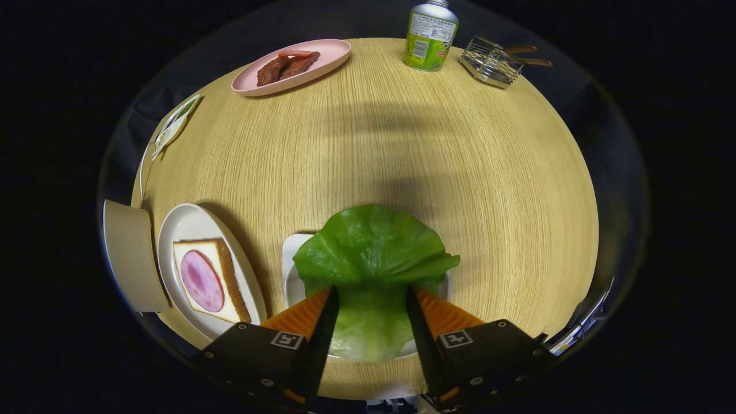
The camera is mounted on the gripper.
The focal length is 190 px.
[request] i need the depth for the leafy greens @ (372,259)
No need to be exact. Tell me briefly.
[reply] 14 centimeters from the camera.
[request] What distance separates the white tray @ (290,253) from the camera? No need to be exact. Tell me briefly.
[reply] Maybe 15 centimeters.
[request] What distance is the surface at (326,112) from the camera at? No need to be exact. Tell me briefly.
[reply] Approximately 18 centimeters.
[request] Would you say the surface at (490,169) lies more than 30 centimeters from where the camera is? (yes/no)
[reply] No.
